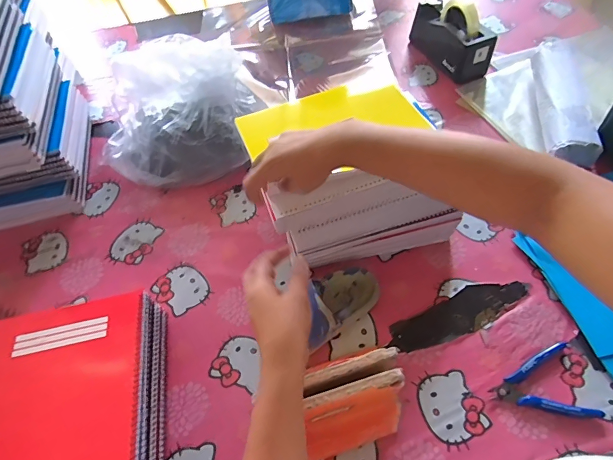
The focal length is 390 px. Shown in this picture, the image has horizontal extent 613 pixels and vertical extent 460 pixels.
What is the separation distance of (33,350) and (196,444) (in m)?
0.23

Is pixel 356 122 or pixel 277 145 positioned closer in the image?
pixel 356 122

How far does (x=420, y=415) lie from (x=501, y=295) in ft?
0.68

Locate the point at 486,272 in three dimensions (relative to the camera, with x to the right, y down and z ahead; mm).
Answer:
(270, 62, 580)

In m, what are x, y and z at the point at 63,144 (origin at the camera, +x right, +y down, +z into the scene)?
(-0.403, -0.142, 0.663)

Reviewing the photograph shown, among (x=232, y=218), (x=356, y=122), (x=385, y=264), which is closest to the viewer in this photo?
(x=356, y=122)

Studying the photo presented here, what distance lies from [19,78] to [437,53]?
2.536 feet

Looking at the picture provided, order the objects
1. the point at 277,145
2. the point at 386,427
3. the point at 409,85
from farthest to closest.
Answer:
1. the point at 409,85
2. the point at 386,427
3. the point at 277,145

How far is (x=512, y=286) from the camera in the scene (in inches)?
22.05

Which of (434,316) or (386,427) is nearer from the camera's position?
(386,427)

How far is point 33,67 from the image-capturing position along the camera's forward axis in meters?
0.62

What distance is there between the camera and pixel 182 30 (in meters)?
1.07

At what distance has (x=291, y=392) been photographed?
1.114ft

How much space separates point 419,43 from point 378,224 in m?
0.56

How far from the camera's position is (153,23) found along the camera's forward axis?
1.09 m

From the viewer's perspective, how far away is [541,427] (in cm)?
46.0

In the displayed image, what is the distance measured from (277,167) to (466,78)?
2.041 feet

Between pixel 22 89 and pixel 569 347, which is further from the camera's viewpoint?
pixel 22 89

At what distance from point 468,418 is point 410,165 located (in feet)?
1.05

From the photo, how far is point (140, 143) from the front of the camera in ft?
2.39

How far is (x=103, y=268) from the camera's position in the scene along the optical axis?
2.149ft

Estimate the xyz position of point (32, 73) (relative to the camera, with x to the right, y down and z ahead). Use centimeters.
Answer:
(-42.0, -24.1, 61.0)

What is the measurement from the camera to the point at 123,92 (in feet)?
2.50
